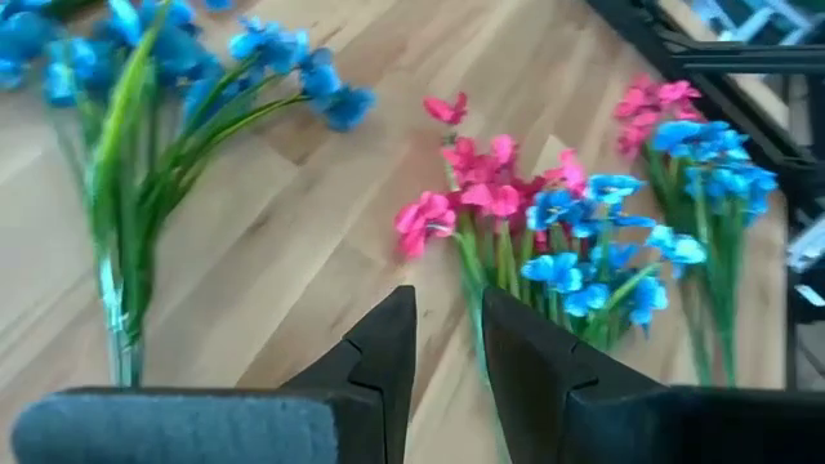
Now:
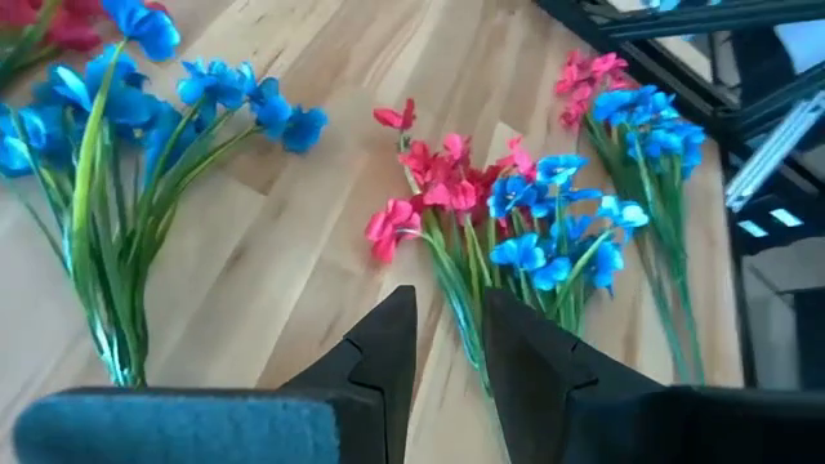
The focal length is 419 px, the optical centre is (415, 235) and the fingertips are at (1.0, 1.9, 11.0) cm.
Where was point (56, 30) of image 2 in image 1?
out of view
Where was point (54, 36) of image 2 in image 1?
out of view
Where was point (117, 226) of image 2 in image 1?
[144, 169]
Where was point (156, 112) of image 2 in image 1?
[203, 61]
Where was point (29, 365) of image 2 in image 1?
[29, 297]
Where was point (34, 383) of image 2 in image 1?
[34, 313]
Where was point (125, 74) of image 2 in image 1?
[181, 23]
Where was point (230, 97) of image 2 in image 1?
[280, 60]
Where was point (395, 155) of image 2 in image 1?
[438, 148]
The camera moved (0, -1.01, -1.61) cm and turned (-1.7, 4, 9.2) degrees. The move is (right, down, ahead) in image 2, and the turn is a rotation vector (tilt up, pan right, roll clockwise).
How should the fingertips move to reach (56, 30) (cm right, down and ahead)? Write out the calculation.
Match in image 1: out of view, so can't triangulate
Estimated depth ≈ 21.9 cm
Right of the camera ≈ -19.0 cm
Down from the camera ≈ -10.9 cm
From the fingertips = (right, down, depth) - fingertips = (-19.0, -10.9, 21.9) - (1.0, 1.9, 11.0) = (-20.0, -12.8, 10.9) cm
Between the fingers? no
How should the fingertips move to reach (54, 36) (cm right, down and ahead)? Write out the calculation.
Match in image 1: out of view, so can't triangulate
Estimated depth ≈ 22.0 cm
Right of the camera ≈ -19.2 cm
Down from the camera ≈ -10.6 cm
From the fingertips = (right, down, depth) - fingertips = (-19.2, -10.6, 22.0) - (1.0, 1.9, 11.0) = (-20.2, -12.5, 11.0) cm
Between the fingers? no
